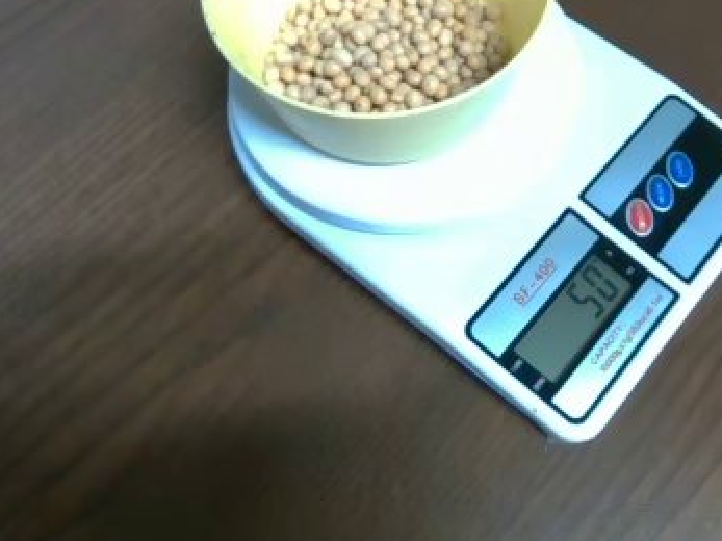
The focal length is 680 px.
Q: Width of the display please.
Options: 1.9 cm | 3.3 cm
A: 1.9 cm
